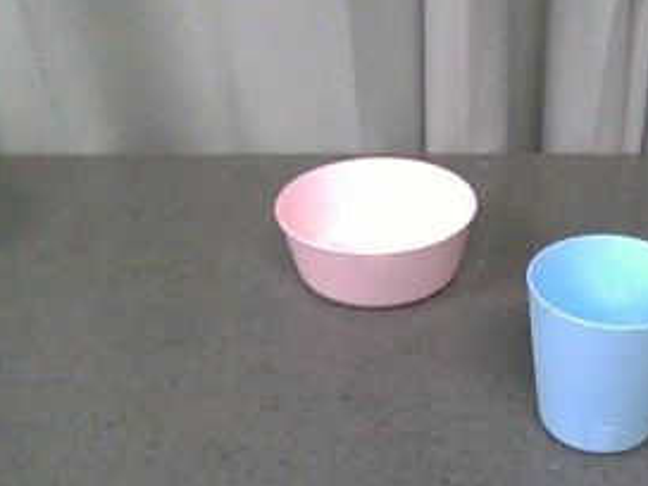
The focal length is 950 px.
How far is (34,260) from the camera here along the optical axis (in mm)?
648

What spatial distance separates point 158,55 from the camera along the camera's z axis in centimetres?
77.0

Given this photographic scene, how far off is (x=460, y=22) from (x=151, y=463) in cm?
39.4

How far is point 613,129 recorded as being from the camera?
28.70 inches

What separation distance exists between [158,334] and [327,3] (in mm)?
292

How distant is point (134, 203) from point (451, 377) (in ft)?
1.03

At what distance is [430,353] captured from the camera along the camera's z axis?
0.52m

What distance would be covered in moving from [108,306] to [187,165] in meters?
0.22

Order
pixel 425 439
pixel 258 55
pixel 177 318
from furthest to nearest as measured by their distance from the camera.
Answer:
pixel 258 55
pixel 177 318
pixel 425 439

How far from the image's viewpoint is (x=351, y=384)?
0.50 meters

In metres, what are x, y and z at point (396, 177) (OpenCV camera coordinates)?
(0.050, -0.044, 0.641)

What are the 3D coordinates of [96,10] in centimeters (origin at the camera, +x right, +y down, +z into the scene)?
(-16.9, -17.4, 75.0)

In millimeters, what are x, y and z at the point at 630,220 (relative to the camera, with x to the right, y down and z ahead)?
(217, -16, 656)

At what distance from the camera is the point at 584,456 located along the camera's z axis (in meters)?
0.44

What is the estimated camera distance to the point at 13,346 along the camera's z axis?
55.8 cm

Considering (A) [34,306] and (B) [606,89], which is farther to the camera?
(B) [606,89]

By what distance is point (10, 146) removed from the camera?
0.81 metres

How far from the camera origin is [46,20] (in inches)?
29.41

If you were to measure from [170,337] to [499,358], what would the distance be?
0.19 metres

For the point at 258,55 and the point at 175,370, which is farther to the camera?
the point at 258,55

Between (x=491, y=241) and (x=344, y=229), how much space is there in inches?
3.94

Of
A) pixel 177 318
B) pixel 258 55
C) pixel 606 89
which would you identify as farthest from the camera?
pixel 258 55
